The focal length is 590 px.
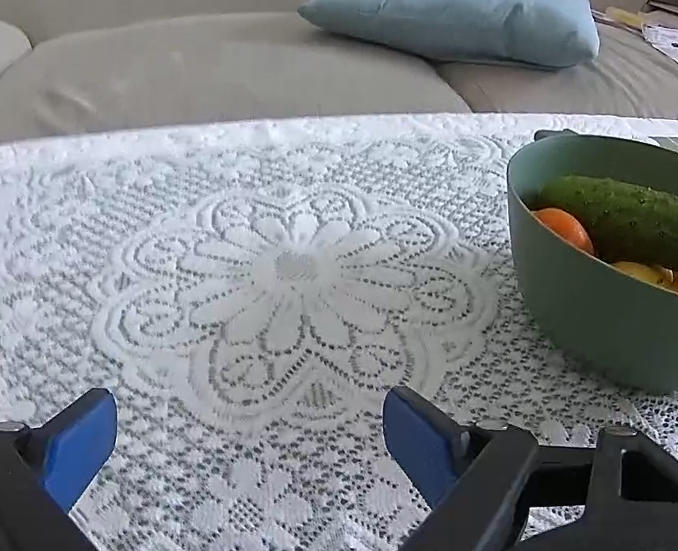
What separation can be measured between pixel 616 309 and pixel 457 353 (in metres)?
0.097

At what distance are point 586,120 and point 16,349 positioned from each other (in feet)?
2.110

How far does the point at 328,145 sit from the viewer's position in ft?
1.828

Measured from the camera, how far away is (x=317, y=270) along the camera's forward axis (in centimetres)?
38.1

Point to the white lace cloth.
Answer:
(247, 283)

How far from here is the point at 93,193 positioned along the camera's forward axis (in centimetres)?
46.9

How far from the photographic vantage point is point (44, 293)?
0.350 meters

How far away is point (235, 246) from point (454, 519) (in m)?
0.345

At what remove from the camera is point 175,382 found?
29.5 cm

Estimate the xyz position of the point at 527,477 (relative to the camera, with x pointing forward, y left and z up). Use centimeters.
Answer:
(9.2, -3.2, -3.4)

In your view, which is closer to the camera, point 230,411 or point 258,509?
point 258,509

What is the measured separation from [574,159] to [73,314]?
1.124 feet

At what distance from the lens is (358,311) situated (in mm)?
350

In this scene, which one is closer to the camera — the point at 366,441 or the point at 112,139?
the point at 366,441

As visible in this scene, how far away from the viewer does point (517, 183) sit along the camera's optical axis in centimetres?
34.0

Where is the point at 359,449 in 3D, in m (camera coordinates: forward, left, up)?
(0.267, -0.011, -0.080)

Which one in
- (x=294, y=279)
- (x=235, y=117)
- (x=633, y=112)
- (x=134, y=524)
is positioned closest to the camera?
(x=134, y=524)

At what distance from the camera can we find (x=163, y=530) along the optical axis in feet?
0.728
